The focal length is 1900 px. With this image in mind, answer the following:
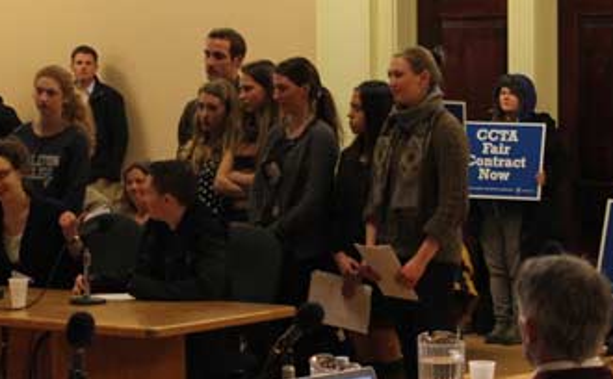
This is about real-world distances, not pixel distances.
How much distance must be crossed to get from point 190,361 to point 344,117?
4.36m

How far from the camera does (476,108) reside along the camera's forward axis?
10.2 metres

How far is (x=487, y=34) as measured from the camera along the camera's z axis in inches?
403

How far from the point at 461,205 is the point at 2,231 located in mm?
1718

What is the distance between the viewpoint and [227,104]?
7.62 metres

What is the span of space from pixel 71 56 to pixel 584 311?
7.86 m

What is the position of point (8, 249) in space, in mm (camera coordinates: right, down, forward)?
(-1104, 223, 7070)

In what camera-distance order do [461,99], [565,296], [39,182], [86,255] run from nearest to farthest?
[565,296] < [86,255] < [39,182] < [461,99]

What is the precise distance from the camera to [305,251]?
7170 mm

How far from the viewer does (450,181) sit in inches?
264

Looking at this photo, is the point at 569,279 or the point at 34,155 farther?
the point at 34,155

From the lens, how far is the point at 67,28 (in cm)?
1145

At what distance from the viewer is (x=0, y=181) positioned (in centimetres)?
696

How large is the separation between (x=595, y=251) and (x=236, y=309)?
13.2 feet

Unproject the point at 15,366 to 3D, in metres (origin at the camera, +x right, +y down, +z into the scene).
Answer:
(-0.98, 0.60, 6.46)

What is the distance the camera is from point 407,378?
6.81m

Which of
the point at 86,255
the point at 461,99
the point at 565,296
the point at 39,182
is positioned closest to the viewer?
the point at 565,296

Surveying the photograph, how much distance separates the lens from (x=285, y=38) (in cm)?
1059

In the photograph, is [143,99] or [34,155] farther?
[143,99]

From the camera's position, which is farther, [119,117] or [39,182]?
[119,117]

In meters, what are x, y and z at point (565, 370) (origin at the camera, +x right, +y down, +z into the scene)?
(0.50, 0.35, 3.66)

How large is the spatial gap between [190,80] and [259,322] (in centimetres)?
466

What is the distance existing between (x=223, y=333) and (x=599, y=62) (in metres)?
4.20
